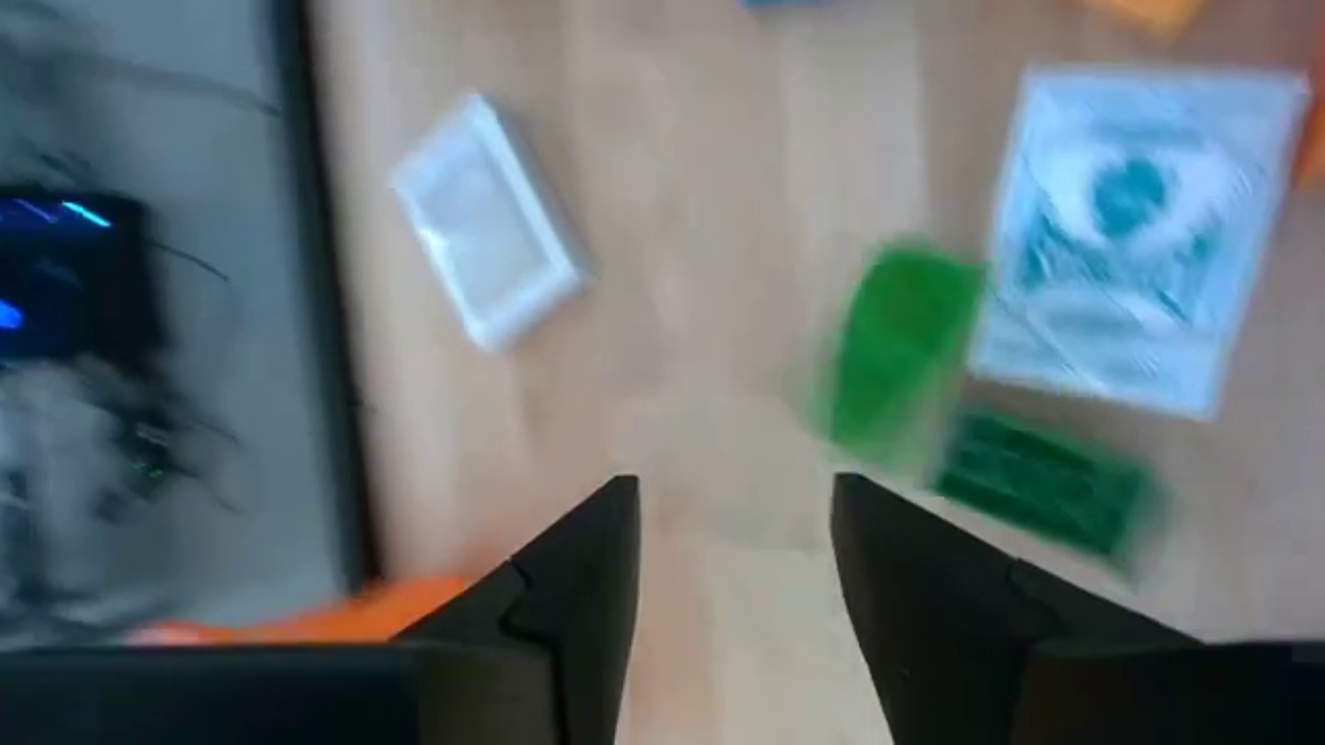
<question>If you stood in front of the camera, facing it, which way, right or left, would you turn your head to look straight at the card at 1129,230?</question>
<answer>left</answer>
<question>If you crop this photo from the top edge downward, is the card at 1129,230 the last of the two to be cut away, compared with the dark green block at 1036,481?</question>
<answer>no</answer>
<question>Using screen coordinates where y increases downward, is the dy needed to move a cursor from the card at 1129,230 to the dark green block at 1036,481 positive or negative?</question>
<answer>positive</answer>
